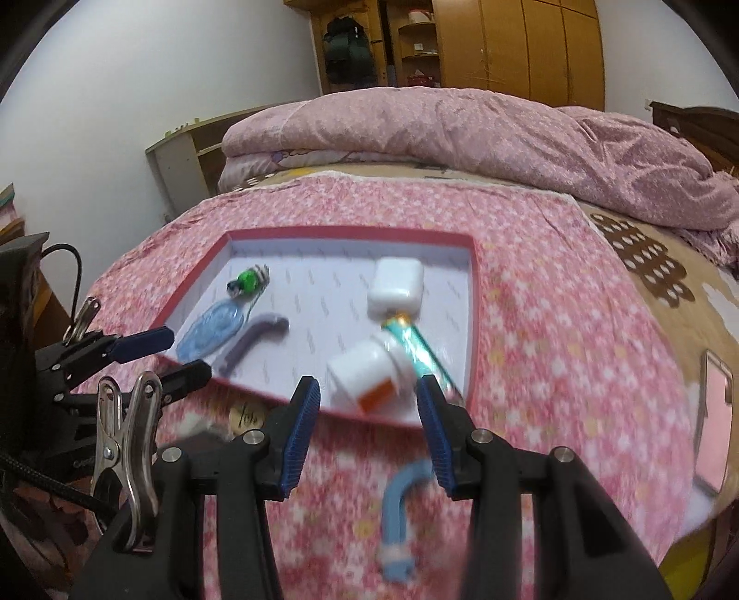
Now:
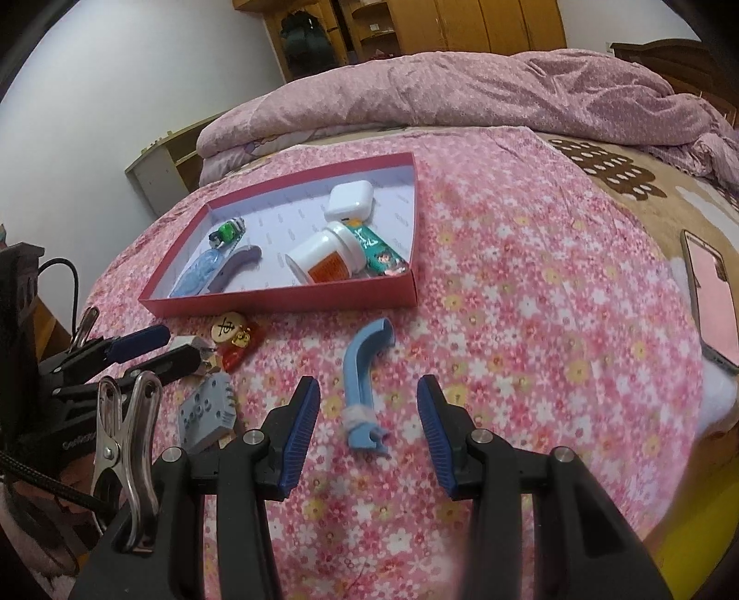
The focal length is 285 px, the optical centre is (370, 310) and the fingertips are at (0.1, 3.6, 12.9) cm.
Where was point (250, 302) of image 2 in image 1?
[277, 402]
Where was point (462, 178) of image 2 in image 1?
[520, 278]
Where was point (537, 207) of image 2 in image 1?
[587, 326]
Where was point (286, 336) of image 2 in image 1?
[317, 444]
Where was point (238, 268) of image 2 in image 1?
[260, 335]
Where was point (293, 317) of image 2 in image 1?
[324, 421]
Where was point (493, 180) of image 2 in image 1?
[547, 280]
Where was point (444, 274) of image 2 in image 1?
[491, 405]
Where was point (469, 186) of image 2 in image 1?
[528, 293]
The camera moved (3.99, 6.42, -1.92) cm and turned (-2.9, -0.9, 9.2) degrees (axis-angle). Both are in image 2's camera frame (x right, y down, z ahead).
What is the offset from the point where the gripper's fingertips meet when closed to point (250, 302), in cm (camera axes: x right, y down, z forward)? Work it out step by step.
In image 1: (277, 402)
Lens distortion: too large to triangulate
Depth by eye ≈ 19.3 cm
Right of the camera ≈ -8.7 cm
Down from the camera ≈ -0.6 cm
From the fingertips = (right, down, depth) - fingertips = (-8.7, -0.6, 19.3) - (0.1, 3.6, 12.9) = (-8.8, -4.2, 6.4) cm
Is that point where the fingertips would close? no
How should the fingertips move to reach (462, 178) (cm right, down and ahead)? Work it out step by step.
In image 1: (520, 278)
Lens distortion: too large to triangulate
Depth by eye ≈ 23.5 cm
Right of the camera ≈ 8.5 cm
Down from the camera ≈ -12.3 cm
From the fingertips = (right, down, depth) - fingertips = (8.5, -12.3, 23.5) - (0.1, 3.6, 12.9) = (8.4, -15.9, 10.6) cm
Is that point where the fingertips would close? no
